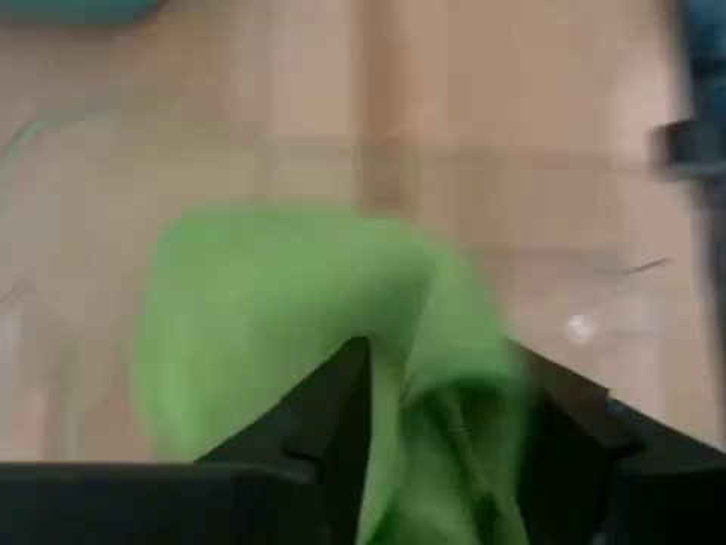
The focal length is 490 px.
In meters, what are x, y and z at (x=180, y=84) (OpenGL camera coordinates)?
(-0.082, 0.085, -0.223)

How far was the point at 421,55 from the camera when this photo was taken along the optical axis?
0.246 metres

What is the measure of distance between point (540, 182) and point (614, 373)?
100 mm

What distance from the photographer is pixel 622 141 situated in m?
0.255

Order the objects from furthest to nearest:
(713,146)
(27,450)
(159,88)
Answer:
(713,146) > (159,88) > (27,450)

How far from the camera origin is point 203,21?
0.757ft

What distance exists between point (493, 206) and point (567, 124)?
6.4 centimetres

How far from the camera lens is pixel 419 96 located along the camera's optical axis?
241 millimetres

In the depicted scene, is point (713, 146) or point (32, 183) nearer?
point (32, 183)

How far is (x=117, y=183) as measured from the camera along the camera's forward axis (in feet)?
0.692

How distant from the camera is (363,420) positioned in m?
0.092

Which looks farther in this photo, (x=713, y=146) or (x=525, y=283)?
(x=713, y=146)

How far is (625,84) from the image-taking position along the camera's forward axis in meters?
0.263

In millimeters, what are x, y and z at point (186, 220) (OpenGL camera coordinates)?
(-75, 22, -212)

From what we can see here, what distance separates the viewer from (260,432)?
64mm

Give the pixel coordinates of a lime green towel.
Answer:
[286,305]

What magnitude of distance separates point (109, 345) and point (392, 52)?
186 millimetres
